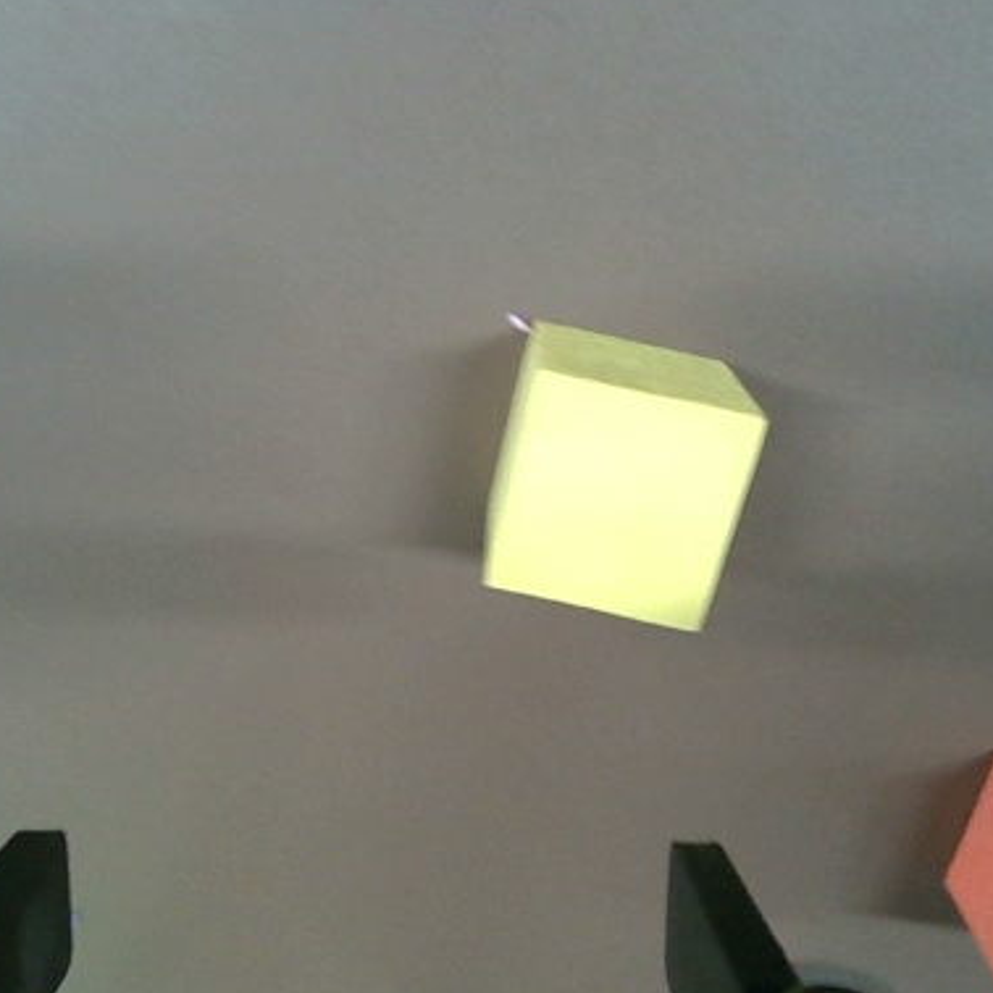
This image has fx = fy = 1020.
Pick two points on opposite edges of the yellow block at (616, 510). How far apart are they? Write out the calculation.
Physical size: about 7.8 cm
Opposite edges: (594, 609), (654, 348)
Size in the image = sqrt((654 - 594)^2 + (609 - 348)^2) = 268 px
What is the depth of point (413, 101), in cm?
29.1
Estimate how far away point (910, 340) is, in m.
0.304
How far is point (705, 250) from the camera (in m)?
0.300
